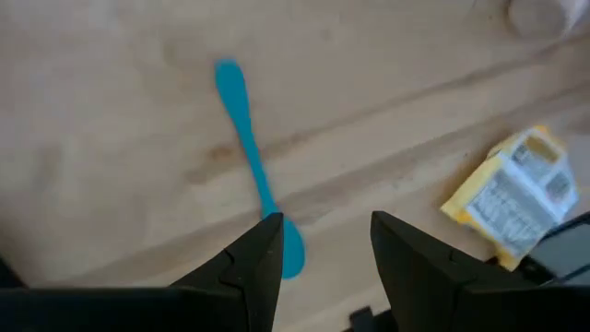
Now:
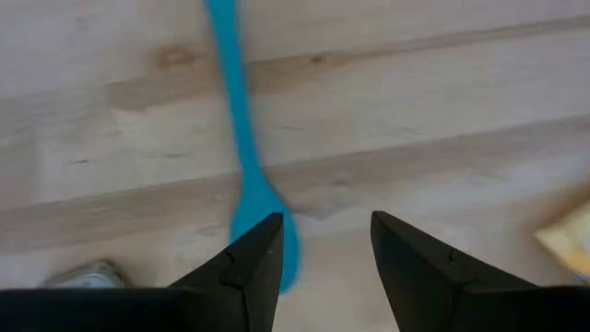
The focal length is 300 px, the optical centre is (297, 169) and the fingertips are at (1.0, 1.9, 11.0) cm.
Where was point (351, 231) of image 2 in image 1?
[331, 228]
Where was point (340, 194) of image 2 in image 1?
[320, 207]
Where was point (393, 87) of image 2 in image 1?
[339, 142]
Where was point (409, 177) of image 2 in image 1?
[356, 188]
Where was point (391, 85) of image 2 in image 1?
[337, 141]
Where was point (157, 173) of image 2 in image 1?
[214, 216]
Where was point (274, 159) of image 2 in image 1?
[281, 195]
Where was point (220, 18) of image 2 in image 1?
[242, 130]
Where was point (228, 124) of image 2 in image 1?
[252, 182]
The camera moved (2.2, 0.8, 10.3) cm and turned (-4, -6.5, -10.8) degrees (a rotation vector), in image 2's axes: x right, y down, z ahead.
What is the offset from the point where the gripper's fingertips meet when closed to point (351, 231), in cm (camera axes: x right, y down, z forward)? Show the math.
Same point in image 1: (331, 228)
Lens distortion: small
Without the rotation = (331, 228) rotated by (4, 6.5, 10.8) degrees = (355, 216)
Parallax in y = 216 - 231 = -15 px
Pixels from centre = 216 - 169 = 47 px
Depth = (focal length · move down - pixels from centre · move ahead) / parallax = (300 · 0.8 - 47 · 10.3) / (-15) = (240 - 484.1) / (-15) = -244.1 / (-15) = 16.3 cm
Right of the camera = (x - centre x) · depth / focal length = (351 - 297) · 16.3 / 300 = 2.9 cm
Down from the camera = (y - centre y) · depth / focal length = (231 - 169) · 16.3 / 300 = 3.4 cm
Offset = (right, down, depth) - fingertips = (2.9, 3.4, 16.3) - (1.0, 1.9, 11.0) = (1.9, 1.5, 5.3) cm
Is that point where the fingertips would close? no
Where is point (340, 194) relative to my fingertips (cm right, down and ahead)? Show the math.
Same point in image 1: (320, 207)
Lens distortion: small
Without the rotation = (320, 207) rotated by (4, 6.5, 10.8) degrees = (349, 193)
Parallax in x = 349 - 340 = 9 px, too small to triangulate
Depth ≈ 15.2 cm
Right of the camera = (x - centre x) · depth / focal length = (340 - 297) · 15.2 / 300 = 2.2 cm
Down from the camera = (y - centre y) · depth / focal length = (194 - 169) · 15.2 / 300 = 1.3 cm
Offset = (right, down, depth) - fingertips = (2.2, 1.3, 15.2) - (1.0, 1.9, 11.0) = (1.2, -0.6, 4.2) cm
Is that point where the fingertips would close? no
